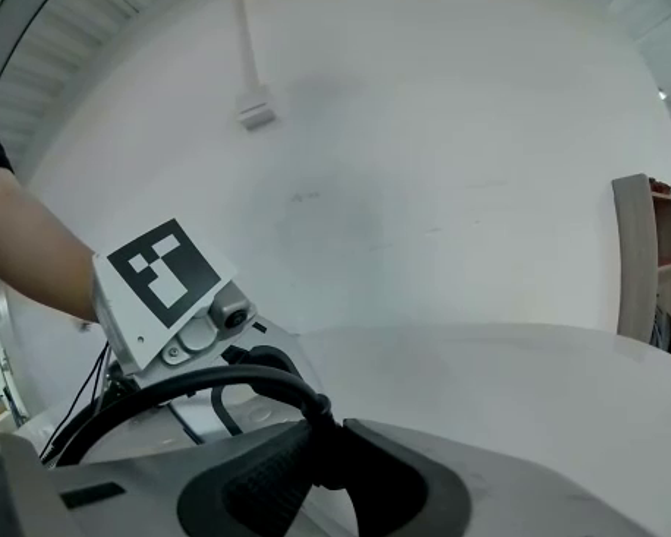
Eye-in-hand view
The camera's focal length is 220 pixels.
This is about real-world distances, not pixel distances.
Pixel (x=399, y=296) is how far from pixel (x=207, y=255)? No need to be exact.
17 inches
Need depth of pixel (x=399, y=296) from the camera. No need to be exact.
20 inches
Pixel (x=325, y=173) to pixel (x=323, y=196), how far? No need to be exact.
2 inches
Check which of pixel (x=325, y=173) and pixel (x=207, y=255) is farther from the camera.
pixel (x=325, y=173)
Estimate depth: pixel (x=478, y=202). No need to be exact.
19 inches
